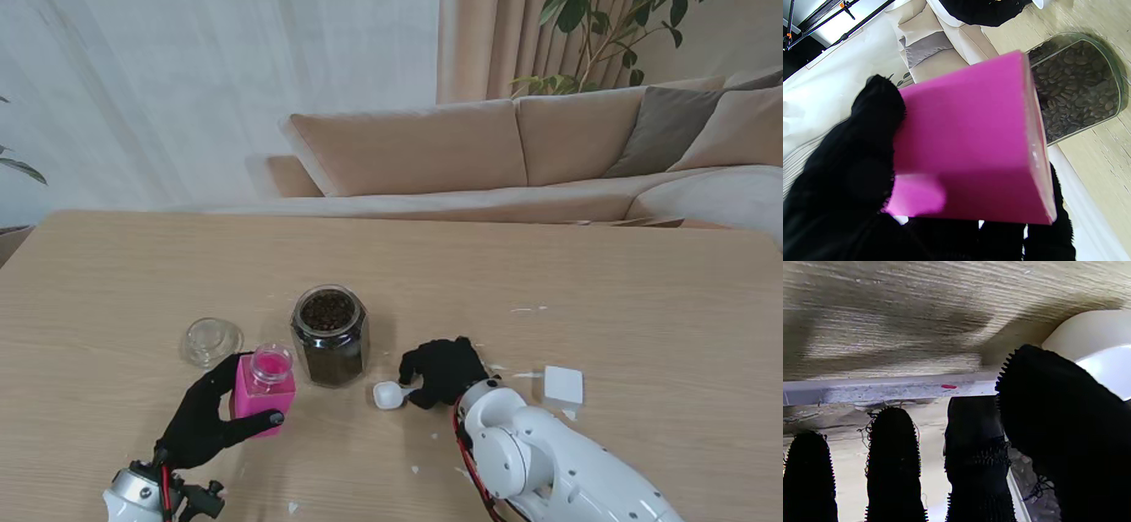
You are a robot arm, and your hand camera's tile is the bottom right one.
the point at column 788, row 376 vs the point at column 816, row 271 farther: point at column 788, row 376
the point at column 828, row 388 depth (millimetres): 104
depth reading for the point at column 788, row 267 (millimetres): 63
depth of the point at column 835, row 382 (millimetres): 105
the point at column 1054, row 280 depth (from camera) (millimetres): 101
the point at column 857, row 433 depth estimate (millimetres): 154
